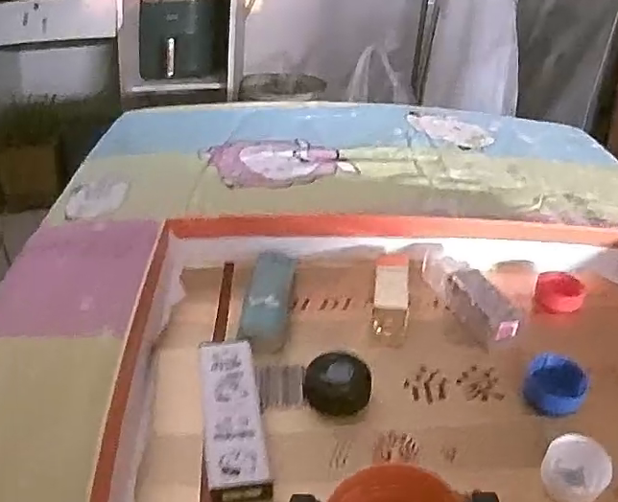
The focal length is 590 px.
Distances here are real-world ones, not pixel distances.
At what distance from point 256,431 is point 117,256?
0.610 ft

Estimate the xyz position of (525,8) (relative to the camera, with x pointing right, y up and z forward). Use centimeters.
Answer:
(64.7, 80.2, 167.9)

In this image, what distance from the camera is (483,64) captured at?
1.40 meters

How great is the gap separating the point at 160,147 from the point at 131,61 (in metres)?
1.28

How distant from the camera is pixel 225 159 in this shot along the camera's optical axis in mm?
504

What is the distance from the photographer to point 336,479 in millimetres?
223

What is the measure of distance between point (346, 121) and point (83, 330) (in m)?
0.38

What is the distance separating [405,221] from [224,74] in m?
1.50

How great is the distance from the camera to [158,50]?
1.67 meters

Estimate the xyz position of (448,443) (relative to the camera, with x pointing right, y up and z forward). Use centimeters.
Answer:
(5.9, -8.2, 23.8)

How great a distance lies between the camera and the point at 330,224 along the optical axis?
0.35 m

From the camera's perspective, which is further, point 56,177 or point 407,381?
point 56,177

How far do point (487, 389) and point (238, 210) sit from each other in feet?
0.76

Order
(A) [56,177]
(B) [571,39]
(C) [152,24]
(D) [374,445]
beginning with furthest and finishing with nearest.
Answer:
(A) [56,177]
(C) [152,24]
(B) [571,39]
(D) [374,445]

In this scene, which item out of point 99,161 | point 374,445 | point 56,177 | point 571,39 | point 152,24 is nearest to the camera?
point 374,445

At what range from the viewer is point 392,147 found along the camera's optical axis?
0.54 m

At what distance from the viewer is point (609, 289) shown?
1.124 feet

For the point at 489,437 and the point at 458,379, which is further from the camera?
the point at 458,379

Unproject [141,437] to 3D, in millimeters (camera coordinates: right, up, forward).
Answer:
(-74, -77, 237)

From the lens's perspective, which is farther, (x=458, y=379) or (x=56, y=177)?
(x=56, y=177)

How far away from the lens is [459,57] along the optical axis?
4.684 ft

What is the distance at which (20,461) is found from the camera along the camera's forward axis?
225mm

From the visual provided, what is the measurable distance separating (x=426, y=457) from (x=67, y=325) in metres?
0.20
